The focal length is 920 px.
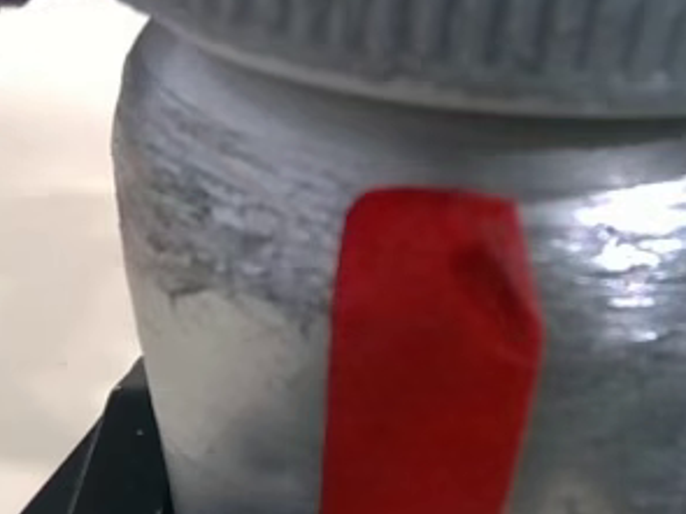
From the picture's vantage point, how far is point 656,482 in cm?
5.3

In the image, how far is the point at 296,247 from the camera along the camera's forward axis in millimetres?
54

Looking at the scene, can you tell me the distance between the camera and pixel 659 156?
0.05 metres

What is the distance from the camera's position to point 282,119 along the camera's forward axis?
54 mm

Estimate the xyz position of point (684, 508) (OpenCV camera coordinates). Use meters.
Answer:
(0.020, 0.015, 0.054)

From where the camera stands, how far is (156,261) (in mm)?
57

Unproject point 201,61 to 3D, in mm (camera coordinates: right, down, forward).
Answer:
(-9, -12, 56)

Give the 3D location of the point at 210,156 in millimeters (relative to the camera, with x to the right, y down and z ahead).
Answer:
(-8, -6, 55)

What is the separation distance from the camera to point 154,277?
5.8cm

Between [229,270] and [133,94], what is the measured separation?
1.4 cm

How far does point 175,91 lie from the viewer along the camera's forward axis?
2.25 inches

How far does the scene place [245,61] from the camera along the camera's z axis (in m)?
0.05

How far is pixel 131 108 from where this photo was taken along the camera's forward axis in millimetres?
60
